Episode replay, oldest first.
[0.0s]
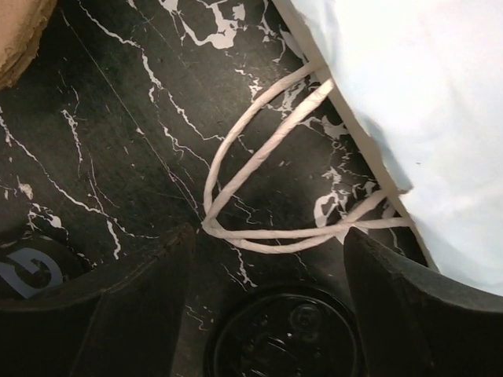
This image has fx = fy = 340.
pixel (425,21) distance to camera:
11.1 cm
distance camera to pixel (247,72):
17.6 cm
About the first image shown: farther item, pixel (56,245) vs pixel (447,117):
pixel (56,245)
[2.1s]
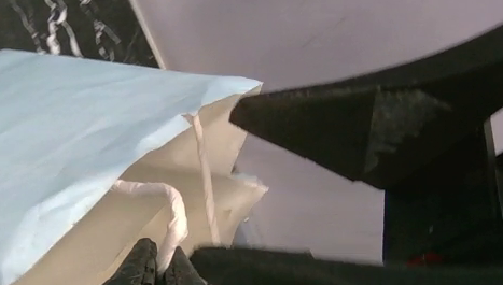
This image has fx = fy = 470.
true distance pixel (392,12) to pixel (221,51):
20.9 cm
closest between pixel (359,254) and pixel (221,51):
pixel (221,51)
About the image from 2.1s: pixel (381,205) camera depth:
69.5 cm
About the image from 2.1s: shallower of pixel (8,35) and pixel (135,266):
pixel (135,266)
